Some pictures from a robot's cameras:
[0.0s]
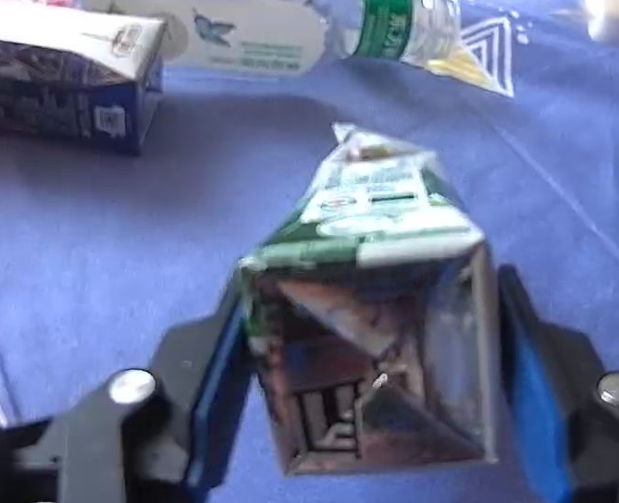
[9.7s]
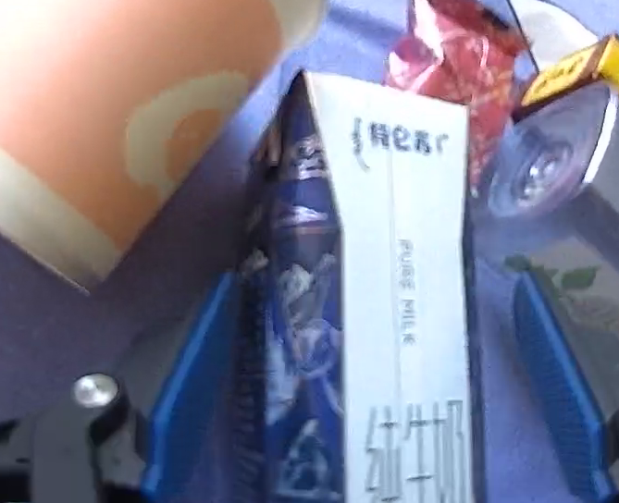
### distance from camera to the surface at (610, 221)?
5.9 in.

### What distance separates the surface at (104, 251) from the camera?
4.2 in.

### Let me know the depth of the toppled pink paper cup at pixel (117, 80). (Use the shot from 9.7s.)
3.8 in.

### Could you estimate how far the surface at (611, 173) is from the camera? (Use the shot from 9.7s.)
6.0 in.

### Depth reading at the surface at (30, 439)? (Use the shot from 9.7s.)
3.2 in.

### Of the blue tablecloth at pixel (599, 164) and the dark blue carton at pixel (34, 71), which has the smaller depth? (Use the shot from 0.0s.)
The dark blue carton.

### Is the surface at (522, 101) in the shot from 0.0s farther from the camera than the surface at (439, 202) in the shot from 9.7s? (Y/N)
Y.

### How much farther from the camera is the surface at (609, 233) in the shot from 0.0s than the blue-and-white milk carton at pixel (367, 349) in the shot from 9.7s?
5.3 in.

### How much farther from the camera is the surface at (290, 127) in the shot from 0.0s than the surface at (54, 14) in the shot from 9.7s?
6.7 in.

